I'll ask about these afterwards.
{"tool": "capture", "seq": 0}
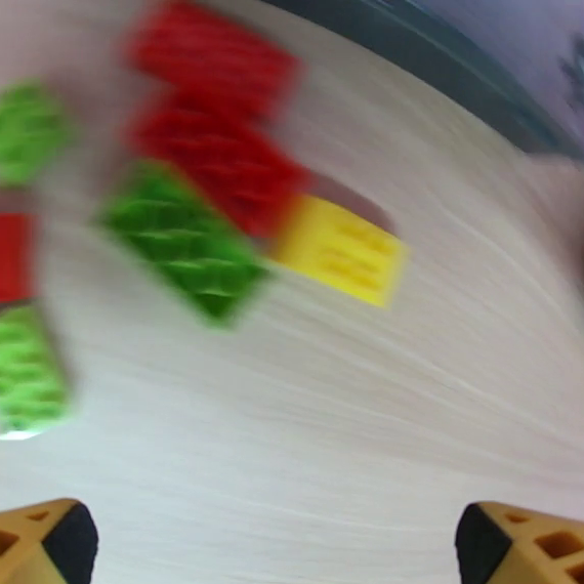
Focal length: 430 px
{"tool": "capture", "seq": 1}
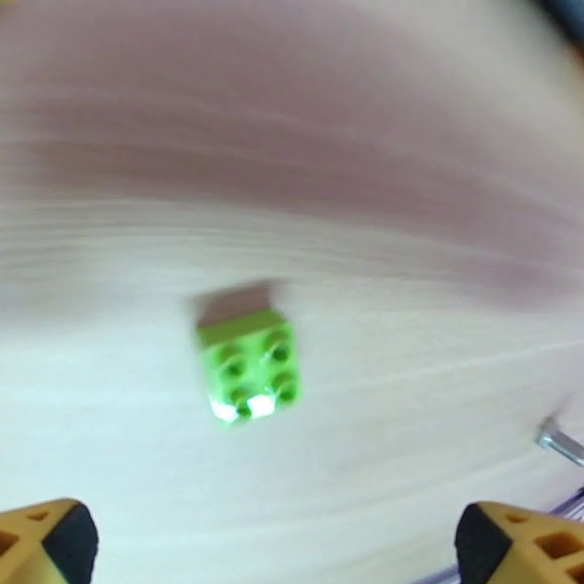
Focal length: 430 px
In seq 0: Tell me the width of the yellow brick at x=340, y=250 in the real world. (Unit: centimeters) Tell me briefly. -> Around 3.3 cm across.
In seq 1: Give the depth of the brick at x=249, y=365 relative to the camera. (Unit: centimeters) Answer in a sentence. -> The depth is 14.2 cm.
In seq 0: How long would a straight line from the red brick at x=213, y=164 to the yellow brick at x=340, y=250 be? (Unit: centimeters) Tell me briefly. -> Straight line: 6.3 cm.
